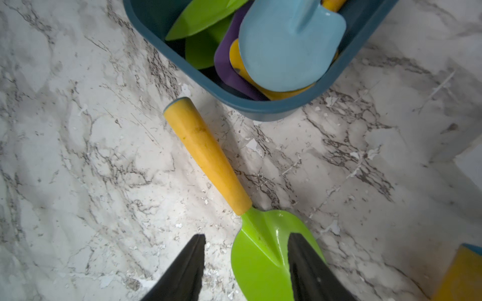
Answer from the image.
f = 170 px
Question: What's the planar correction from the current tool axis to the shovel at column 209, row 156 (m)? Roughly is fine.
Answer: 0.03 metres left and 0.02 metres up in the gripper frame.

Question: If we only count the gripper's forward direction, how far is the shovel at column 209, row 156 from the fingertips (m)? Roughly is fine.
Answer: That'd be 0.06 metres.

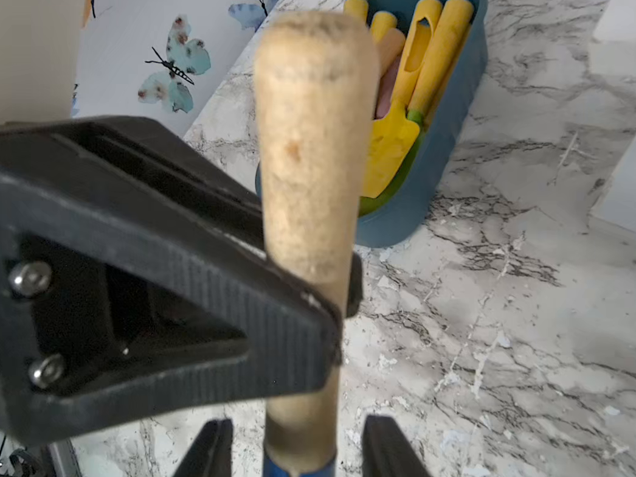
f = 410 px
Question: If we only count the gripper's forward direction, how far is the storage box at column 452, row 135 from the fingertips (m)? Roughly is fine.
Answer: That'd be 0.27 metres.

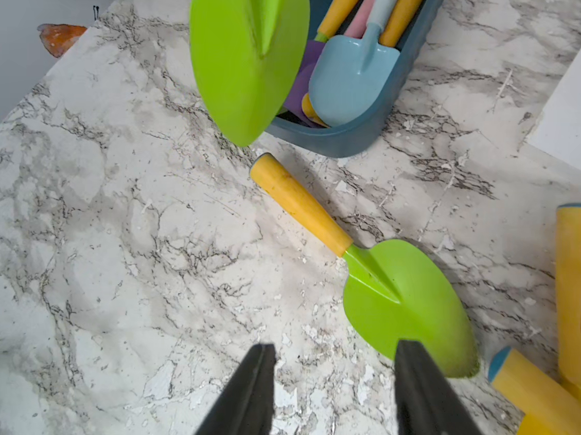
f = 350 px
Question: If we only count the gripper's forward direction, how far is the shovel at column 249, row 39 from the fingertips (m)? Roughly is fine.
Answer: That'd be 0.13 metres.

